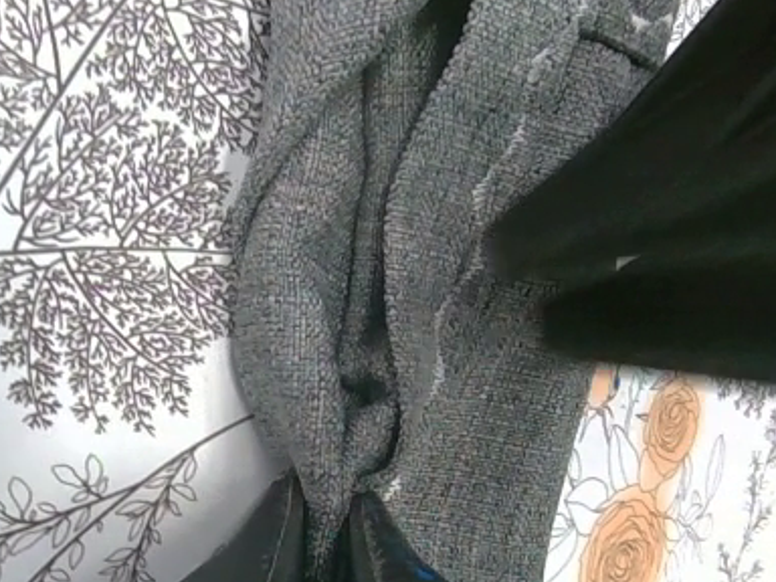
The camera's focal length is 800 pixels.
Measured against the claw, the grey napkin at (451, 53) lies right.
